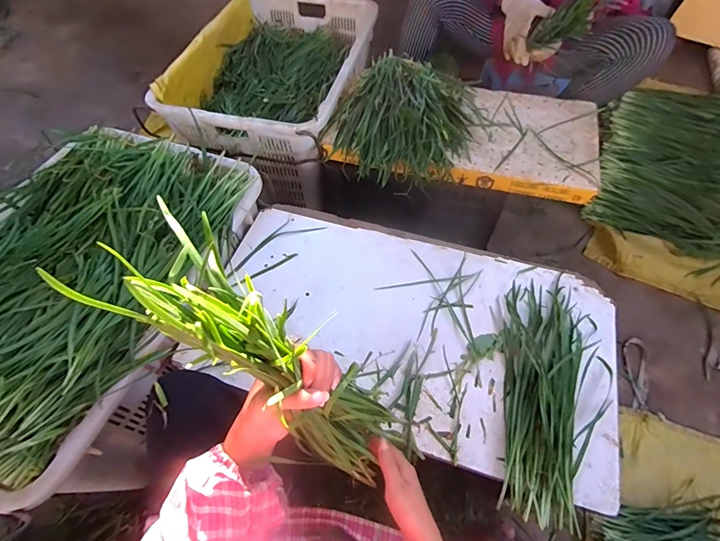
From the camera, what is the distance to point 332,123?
0.935 meters

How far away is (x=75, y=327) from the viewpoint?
57.8cm

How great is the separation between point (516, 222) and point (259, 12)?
42.11 inches

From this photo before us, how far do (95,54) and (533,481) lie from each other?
199.4 cm

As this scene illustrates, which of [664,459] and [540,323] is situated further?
[664,459]

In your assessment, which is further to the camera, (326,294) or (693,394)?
(693,394)

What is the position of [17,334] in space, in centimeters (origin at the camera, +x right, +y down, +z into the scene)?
(-53.4, 9.9, 60.1)

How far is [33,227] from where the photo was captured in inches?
28.70

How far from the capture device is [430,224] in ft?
3.343

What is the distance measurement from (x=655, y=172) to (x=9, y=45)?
234.5 cm

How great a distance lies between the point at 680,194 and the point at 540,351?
0.801 metres

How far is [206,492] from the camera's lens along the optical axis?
12.46 inches

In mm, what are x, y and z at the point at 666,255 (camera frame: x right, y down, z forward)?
(814, -41, 1027)

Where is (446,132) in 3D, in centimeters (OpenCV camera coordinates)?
(19.4, -31.1, 86.9)

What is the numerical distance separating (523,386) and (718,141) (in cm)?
102.1

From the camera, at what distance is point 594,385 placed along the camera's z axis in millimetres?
614

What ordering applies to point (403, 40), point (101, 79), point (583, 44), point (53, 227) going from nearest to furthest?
point (53, 227) → point (583, 44) → point (403, 40) → point (101, 79)

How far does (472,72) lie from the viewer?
1.389 m

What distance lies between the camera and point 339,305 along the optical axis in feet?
2.310

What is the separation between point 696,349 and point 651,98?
30.38 inches

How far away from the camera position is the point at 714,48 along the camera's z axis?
1429 millimetres

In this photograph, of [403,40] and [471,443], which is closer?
[471,443]

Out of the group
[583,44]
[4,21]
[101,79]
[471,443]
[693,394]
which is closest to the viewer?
[471,443]
